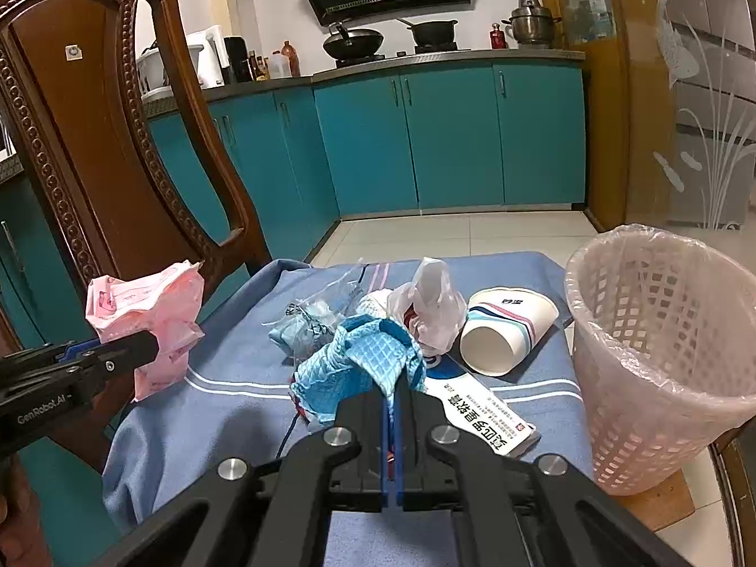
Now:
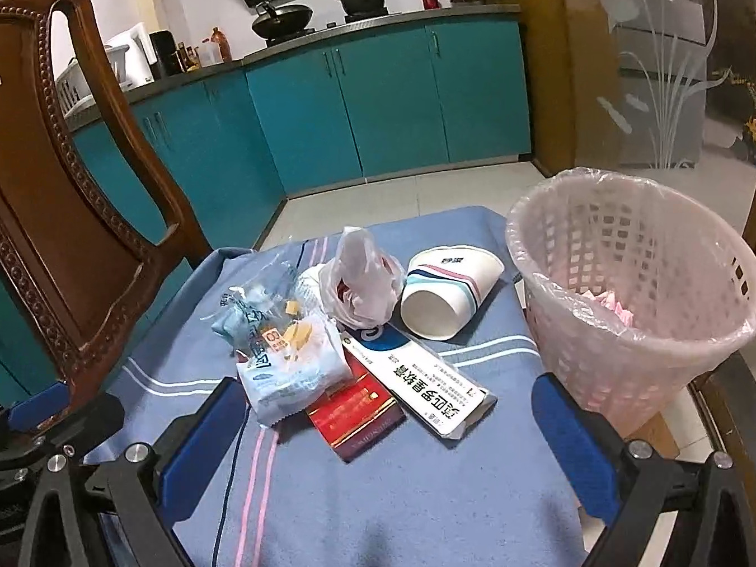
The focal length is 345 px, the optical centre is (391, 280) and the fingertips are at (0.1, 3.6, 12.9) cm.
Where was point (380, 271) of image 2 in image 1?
[452, 303]
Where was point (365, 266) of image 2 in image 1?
[439, 297]
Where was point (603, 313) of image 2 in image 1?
[648, 365]
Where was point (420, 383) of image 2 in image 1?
[472, 413]
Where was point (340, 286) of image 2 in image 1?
[408, 312]
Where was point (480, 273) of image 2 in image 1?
[537, 317]
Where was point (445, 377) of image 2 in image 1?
[496, 410]
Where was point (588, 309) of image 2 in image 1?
[635, 360]
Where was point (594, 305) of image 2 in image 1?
[640, 357]
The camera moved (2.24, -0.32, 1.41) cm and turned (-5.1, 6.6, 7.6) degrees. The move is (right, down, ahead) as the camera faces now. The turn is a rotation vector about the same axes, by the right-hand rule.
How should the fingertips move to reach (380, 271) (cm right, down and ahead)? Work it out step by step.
In image 1: (452, 303)
Lens distortion: small
Corrected for the turn = (452, 303) rotated by (5.1, -6.6, -7.6) degrees = (412, 267)
Disparity in x = 412 - 380 = 32 px
Pixels from centre = 412 - 391 = 21 px
Depth = (focal length * move right - pixels from centre * move ahead) / disparity = (345 * 2.24 - 21 * 1.41) / 32 = (772.8 - 29.61) / 32 = 743.19 / 32 = 23.2 cm
Right of the camera = (x - centre x) * depth / focal length = (380 - 391) * 23.2 / 345 = -0.7 cm
Down from the camera = (y - centre y) * depth / focal length = (271 - 280) * 23.2 / 345 = -0.6 cm
From the fingertips = (right, down, depth) - fingertips = (-0.7, -0.6, 23.2) - (0.1, 3.6, 12.9) = (-0.8, -4.2, 10.3) cm
Between the fingers? no
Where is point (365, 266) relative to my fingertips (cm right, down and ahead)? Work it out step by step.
In image 1: (439, 297)
Lens distortion: small
Corrected for the turn = (439, 297) rotated by (5.1, -6.6, -7.6) degrees = (399, 262)
Disparity in x = 399 - 365 = 34 px
Pixels from centre = 399 - 391 = 8 px
Depth = (focal length * move right - pixels from centre * move ahead) / disparity = (345 * 2.24 - 8 * 1.41) / 34 = (772.8 - 11.28) / 34 = 761.52 / 34 = 22.4 cm
Right of the camera = (x - centre x) * depth / focal length = (365 - 391) * 22.4 / 345 = -1.7 cm
Down from the camera = (y - centre y) * depth / focal length = (266 - 280) * 22.4 / 345 = -0.9 cm
From the fingertips = (right, down, depth) - fingertips = (-1.7, -0.9, 22.4) - (0.1, 3.6, 12.9) = (-1.8, -4.5, 9.5) cm
Between the fingers? no
